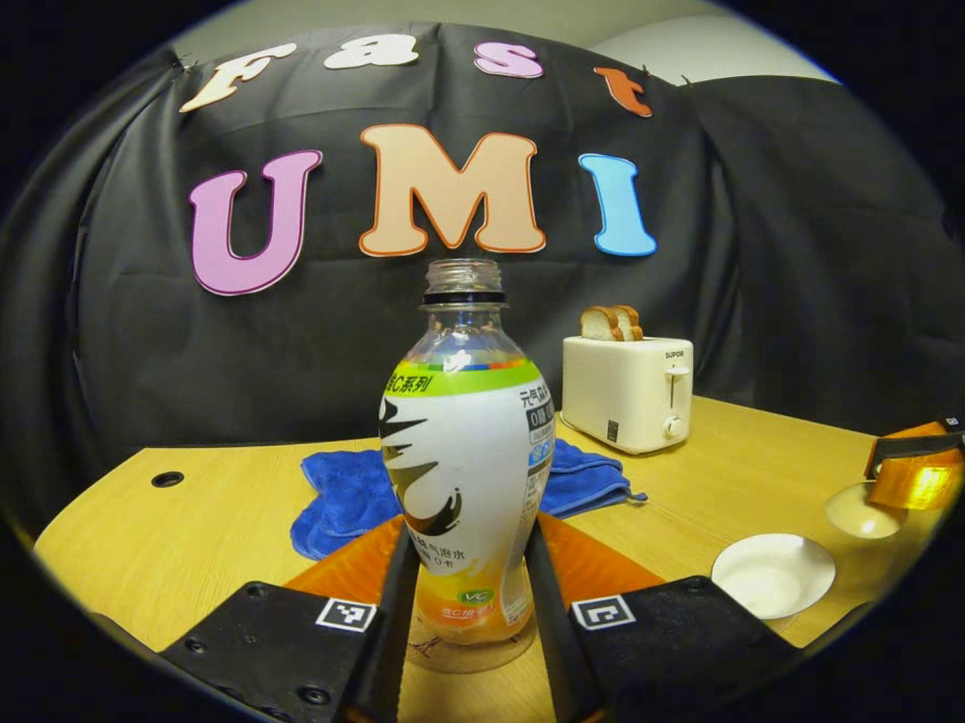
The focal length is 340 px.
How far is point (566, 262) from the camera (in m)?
0.651
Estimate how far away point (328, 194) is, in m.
0.516
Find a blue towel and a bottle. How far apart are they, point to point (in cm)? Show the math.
Blue towel: at (352, 507), depth ≈ 26.8 cm
Bottle: at (466, 408), depth ≈ 9.0 cm
Difference across the image ≈ 16.6 cm
Depth difference = 26.8 − 9.0 = 17.8 cm
Straight-line distance = √(difference across the image² + depth difference²) = √(16.6² + 17.8²) = 24.3 cm
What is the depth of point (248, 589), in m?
0.058
